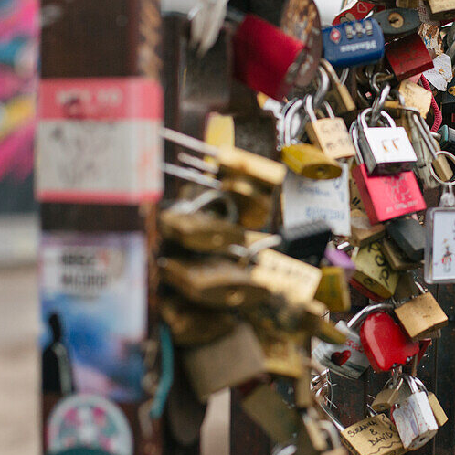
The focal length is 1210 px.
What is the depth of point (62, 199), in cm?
70.3
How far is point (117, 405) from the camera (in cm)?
70.2
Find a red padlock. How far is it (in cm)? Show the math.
Location: (265, 57)
Opposite edges: (245, 16), (284, 99)
Apparent size = √((284 − 245)² + (99 − 16)²) = 92 px
Real size ≈ 5.9 cm
Distance from the camera = focal length × real size ÷ apparent size = 1210 × 5.9 ÷ 92 = 77.6 cm
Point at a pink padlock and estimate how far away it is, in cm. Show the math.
Location: (388, 194)
Opposite edges: (354, 183), (427, 206)
Apparent size = √((427 − 354)² + (206 − 183)²) = 77 px
Real size ≈ 5.5 cm
Distance from the camera = focal length × real size ÷ apparent size = 1210 × 5.5 ÷ 77 = 86.4 cm
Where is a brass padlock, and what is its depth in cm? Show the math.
Location: (225, 361)
Opposite edges: (190, 378), (259, 344)
Apparent size = √((259 − 190)² + (378 − 344)²) = 77 px
Real size ≈ 4.6 cm
Distance from the camera = focal length × real size ÷ apparent size = 1210 × 4.6 ÷ 77 = 72.3 cm
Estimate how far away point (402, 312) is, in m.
0.94
